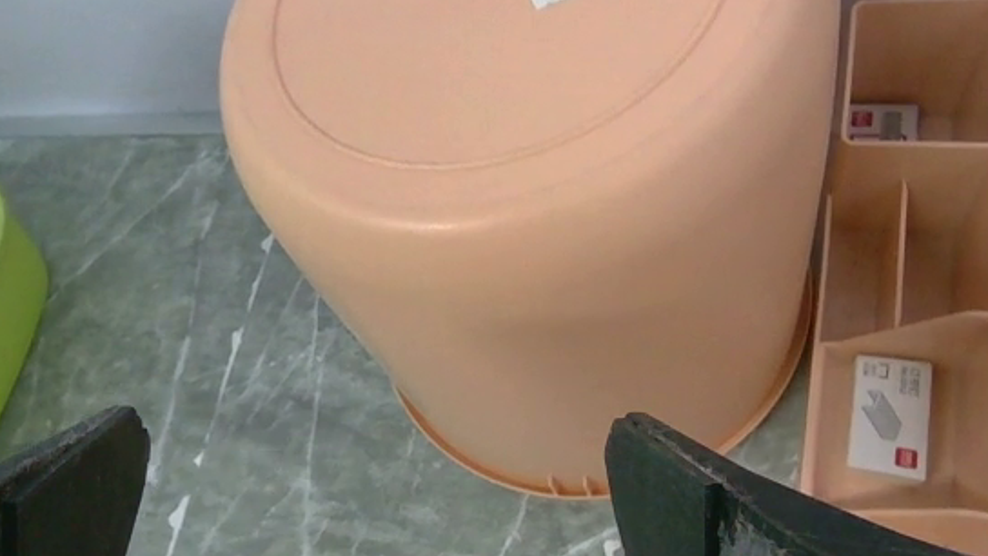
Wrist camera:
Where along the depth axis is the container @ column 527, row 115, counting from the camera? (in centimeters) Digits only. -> 22.2
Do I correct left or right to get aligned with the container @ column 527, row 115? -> right
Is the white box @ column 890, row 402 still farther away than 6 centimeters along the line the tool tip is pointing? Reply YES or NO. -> YES
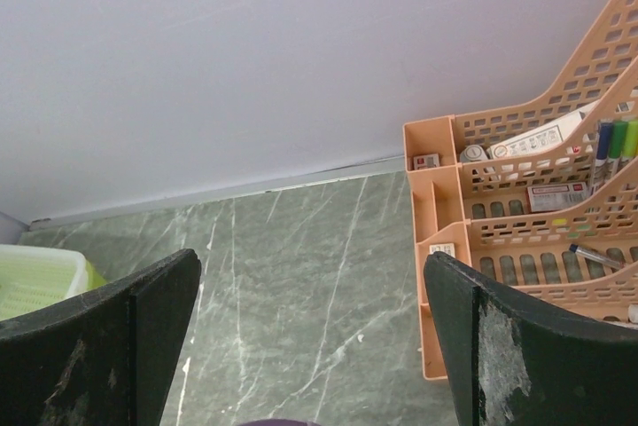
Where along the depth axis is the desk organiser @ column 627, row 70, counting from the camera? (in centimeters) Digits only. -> 34.0
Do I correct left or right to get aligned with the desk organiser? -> right
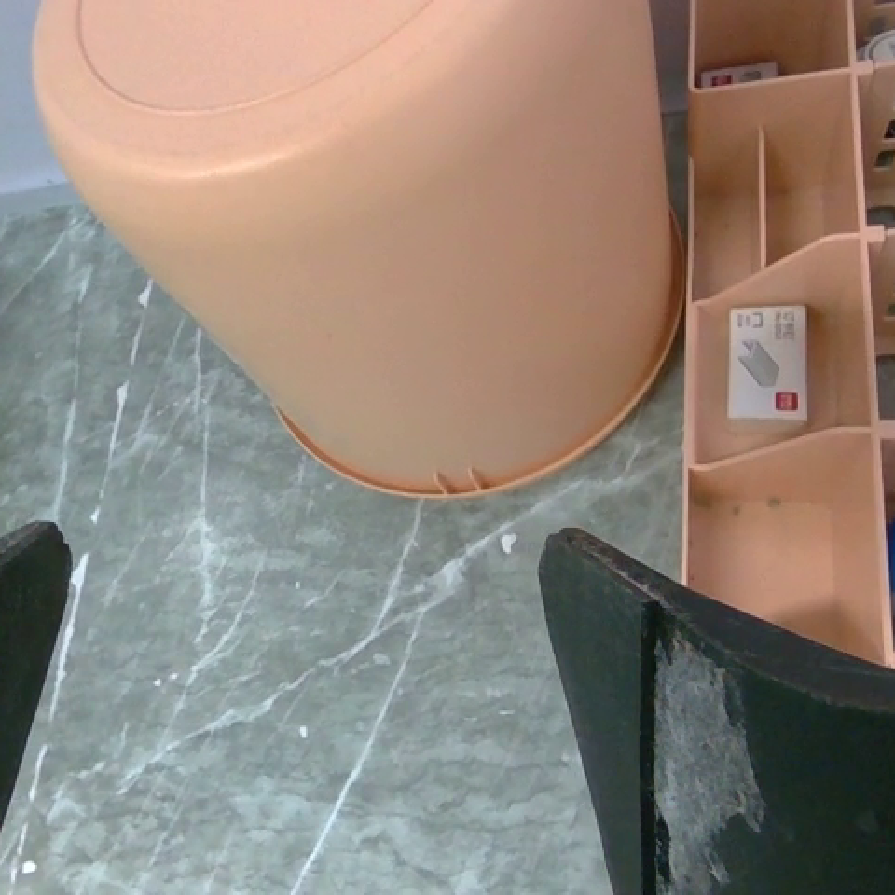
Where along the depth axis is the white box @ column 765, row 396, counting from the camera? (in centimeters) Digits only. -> 34.3
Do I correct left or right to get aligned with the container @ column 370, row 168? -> right
